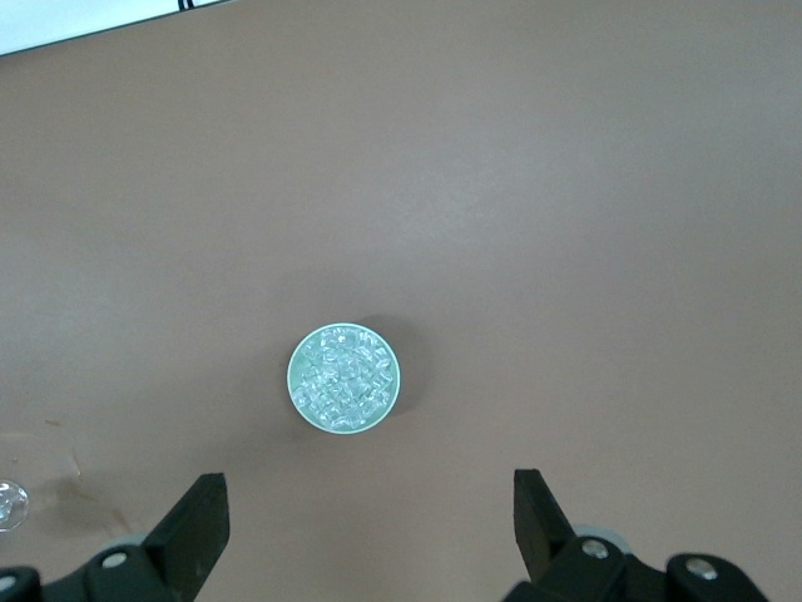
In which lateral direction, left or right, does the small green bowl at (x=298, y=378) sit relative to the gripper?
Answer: left
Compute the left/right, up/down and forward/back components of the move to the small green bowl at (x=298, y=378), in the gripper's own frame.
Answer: left: 11.2 cm, down: 7.9 cm, forward: 41.6 cm
